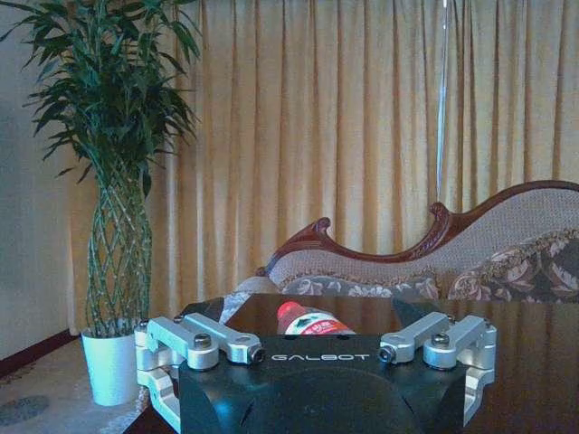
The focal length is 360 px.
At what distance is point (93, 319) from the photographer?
171.8cm

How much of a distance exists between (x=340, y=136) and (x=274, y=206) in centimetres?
61.9

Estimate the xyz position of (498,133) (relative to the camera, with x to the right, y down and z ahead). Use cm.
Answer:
(128.1, -55.3, 219.8)

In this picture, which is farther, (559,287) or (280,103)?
(280,103)

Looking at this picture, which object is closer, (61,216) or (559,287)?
(559,287)

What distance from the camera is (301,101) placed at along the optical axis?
89.80 inches

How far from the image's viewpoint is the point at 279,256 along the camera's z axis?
178.9 cm

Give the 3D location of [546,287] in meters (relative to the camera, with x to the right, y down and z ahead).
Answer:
(1.006, 0.260, 1.394)

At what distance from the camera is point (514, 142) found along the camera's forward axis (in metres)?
2.181

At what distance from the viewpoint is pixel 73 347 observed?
2321mm

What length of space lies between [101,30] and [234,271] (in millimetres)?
1531

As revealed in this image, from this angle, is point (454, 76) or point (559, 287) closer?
point (559, 287)

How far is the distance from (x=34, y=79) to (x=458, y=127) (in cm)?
264.2

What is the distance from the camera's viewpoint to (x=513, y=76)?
2.168 metres

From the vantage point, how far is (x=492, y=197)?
1.702 m

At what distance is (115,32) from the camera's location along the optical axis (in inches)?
65.08

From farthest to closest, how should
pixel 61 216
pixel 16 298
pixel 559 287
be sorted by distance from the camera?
pixel 61 216 → pixel 16 298 → pixel 559 287

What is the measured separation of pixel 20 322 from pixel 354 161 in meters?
2.242

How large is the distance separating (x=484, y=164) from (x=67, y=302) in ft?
9.608

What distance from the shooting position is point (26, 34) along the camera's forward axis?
212.0 centimetres

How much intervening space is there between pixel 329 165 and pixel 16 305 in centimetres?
205.0

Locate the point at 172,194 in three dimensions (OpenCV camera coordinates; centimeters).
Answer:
(-80.3, -18.3, 238.5)

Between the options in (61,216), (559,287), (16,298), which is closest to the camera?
(559,287)
